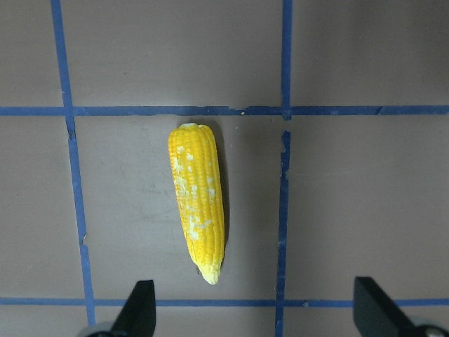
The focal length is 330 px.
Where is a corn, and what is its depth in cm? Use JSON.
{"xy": [192, 147], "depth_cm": 31.8}
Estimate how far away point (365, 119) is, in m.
0.36
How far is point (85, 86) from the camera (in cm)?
35.0
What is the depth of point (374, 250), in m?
0.40
